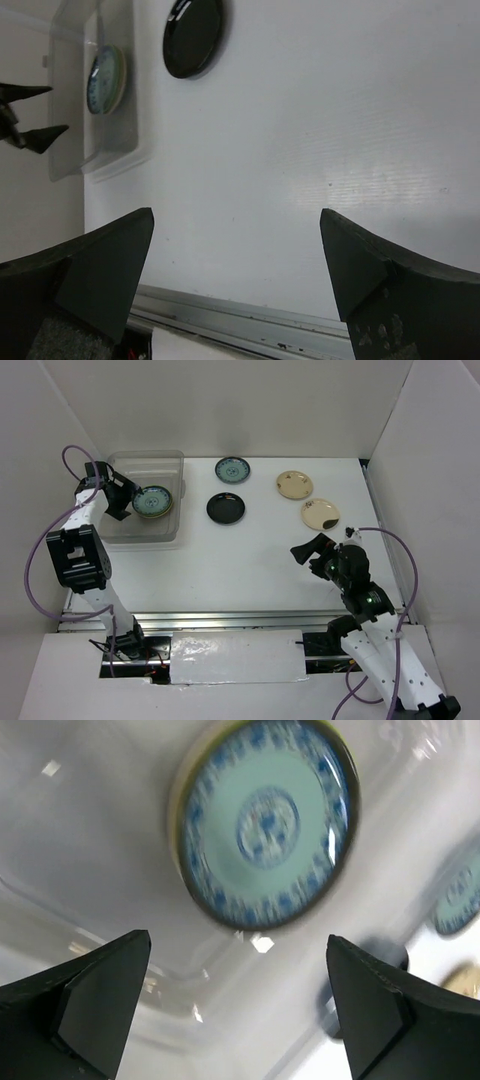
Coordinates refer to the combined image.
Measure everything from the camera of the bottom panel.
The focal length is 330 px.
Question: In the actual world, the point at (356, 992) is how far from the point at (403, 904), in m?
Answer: Around 0.348m, point to point.

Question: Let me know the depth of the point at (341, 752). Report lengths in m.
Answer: About 0.227m.

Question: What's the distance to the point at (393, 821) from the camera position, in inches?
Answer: 13.3in.

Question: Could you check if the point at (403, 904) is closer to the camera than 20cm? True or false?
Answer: false

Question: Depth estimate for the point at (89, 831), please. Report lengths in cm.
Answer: The camera is 20.3cm from the point at (89, 831).

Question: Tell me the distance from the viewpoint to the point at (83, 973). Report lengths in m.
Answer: Around 0.094m.

